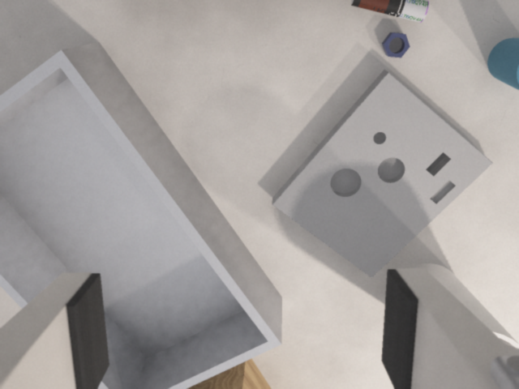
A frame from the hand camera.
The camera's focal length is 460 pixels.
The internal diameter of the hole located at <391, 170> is 0.02 m.
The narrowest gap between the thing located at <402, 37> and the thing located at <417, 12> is 0.01 m.
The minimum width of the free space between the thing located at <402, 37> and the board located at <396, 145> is 0.01 m.
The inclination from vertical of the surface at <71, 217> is 90°.
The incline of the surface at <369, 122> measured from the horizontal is 0°.
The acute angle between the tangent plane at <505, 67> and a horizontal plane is 87°.
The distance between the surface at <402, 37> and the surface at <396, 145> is 0.08 m.
